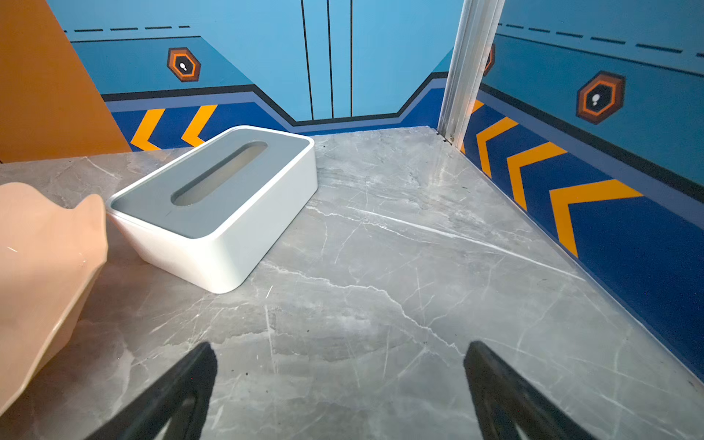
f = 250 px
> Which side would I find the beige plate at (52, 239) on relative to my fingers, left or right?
Looks like left.
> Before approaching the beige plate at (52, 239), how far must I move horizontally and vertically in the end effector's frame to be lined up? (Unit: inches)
Move the gripper 10.1 inches to the left and 1.0 inches down.
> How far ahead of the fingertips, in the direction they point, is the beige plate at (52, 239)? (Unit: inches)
Approximately 4.6 inches.
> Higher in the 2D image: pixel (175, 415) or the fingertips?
The fingertips are higher in the 2D image.
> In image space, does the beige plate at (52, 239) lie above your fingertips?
Yes.
